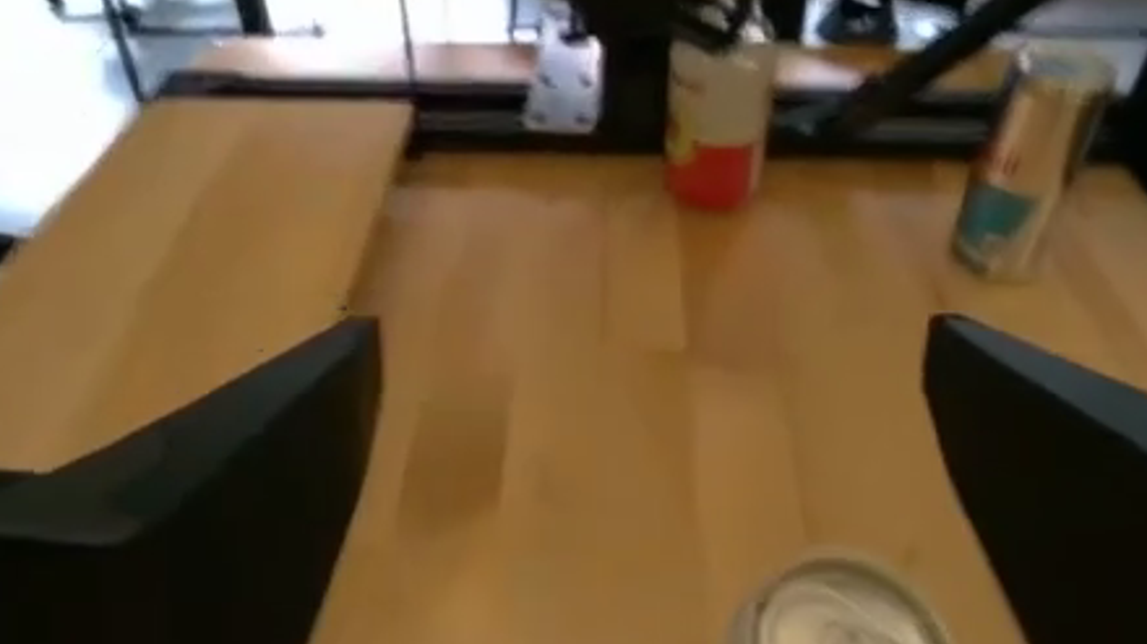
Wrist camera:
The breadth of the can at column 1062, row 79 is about 4.8 cm.
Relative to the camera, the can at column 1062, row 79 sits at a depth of 44.1 cm.
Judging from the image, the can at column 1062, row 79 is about 13.9 cm long.
